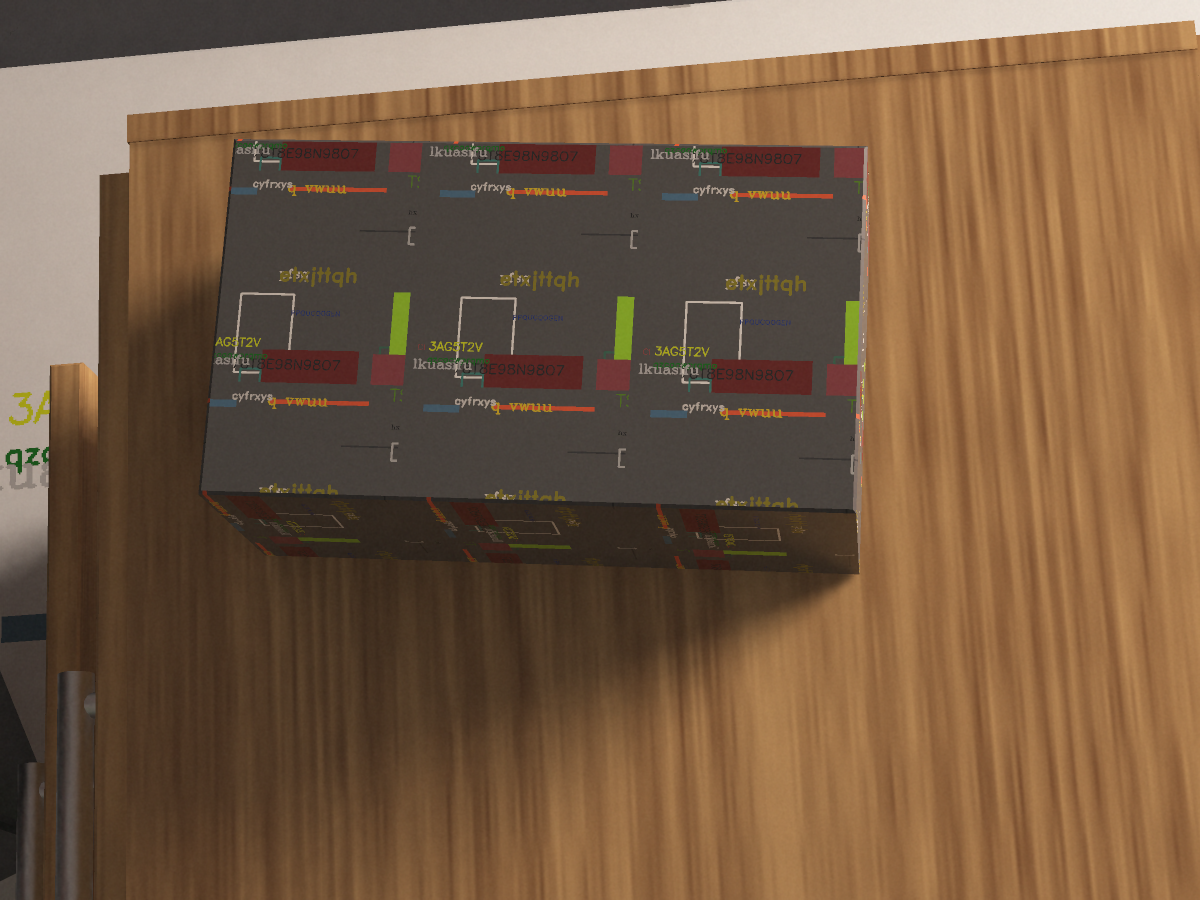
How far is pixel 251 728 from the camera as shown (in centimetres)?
64.7

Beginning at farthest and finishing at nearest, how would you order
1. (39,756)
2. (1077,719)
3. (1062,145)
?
(39,756), (1062,145), (1077,719)

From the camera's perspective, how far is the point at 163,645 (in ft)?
2.151

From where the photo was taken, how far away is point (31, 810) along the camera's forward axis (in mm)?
904

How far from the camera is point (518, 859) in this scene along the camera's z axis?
0.631 meters

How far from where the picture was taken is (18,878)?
2.948ft

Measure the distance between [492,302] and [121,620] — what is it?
0.491ft

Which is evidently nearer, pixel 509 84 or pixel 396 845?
pixel 396 845

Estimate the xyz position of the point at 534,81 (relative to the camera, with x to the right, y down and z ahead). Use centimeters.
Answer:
(-1.8, -10.2, 68.5)

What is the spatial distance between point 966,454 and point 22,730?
50.1cm

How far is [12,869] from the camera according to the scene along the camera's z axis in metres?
0.986

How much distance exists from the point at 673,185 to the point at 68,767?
271 mm

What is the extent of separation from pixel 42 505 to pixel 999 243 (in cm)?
51.0

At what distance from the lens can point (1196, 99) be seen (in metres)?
0.663

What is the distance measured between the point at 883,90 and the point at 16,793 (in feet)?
1.544

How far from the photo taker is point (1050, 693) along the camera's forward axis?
2.056 ft

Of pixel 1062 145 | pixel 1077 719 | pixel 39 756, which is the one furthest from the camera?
pixel 39 756

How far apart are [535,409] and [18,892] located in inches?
15.80

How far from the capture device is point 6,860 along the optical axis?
96.9 cm

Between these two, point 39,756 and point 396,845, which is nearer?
point 396,845

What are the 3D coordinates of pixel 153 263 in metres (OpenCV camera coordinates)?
(-0.123, -0.051, 0.684)

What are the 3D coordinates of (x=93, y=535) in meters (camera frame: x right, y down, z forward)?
(-0.177, 0.030, 0.868)

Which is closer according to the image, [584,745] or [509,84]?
[584,745]
